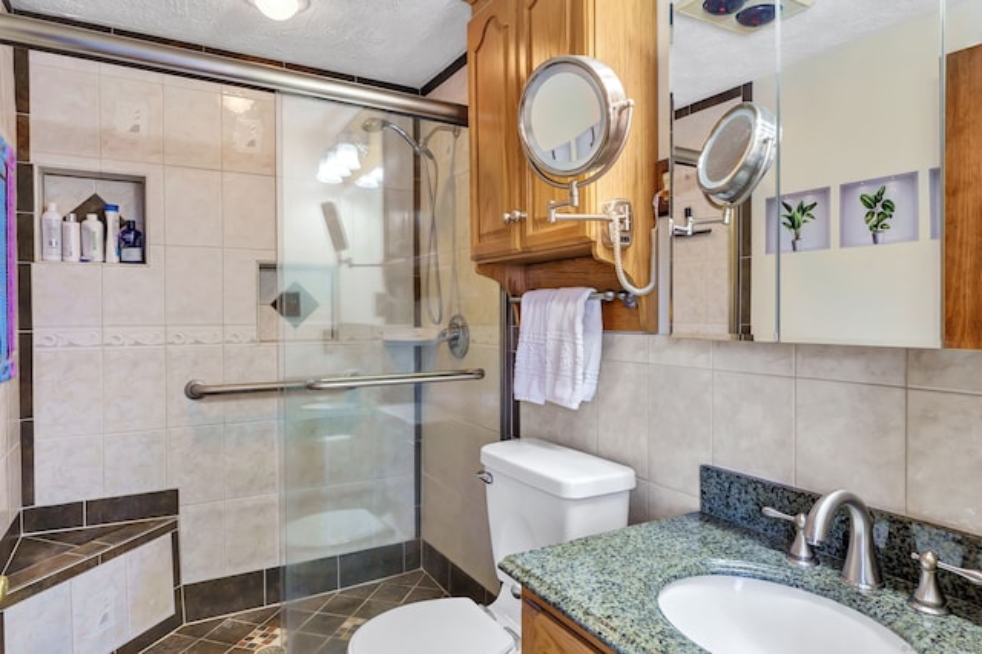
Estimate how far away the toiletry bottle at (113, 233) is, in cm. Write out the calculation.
Edge pixels: (112, 204), (112, 263)
True size ≈ 23.6 cm
Apparent size = 263 - 204 = 59 px
Focal length ≈ 560 px
Distance from the camera = focal length × true size / apparent size = 560 × 23.6 / 59 = 224.0 cm
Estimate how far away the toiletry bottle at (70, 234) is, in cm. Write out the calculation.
Edge pixels: (71, 212), (72, 262)
True size ≈ 19.0 cm
Apparent size = √((72 - 71)² + (262 - 212)²) = 50 px
Distance from the camera = focal length × true size / apparent size = 560 × 19.0 / 50 = 212.8 cm
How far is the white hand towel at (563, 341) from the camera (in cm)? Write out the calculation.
Edge pixels: (568, 287), (568, 408)
True size ≈ 33.9 cm
Apparent size = 408 - 287 = 121 px
Distance from the camera = focal length × true size / apparent size = 560 × 33.9 / 121 = 156.9 cm
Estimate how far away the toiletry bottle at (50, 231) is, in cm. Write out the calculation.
Edge pixels: (51, 202), (51, 261)
True size ≈ 22.3 cm
Apparent size = 261 - 202 = 59 px
Distance from the camera = focal length × true size / apparent size = 560 × 22.3 / 59 = 211.7 cm
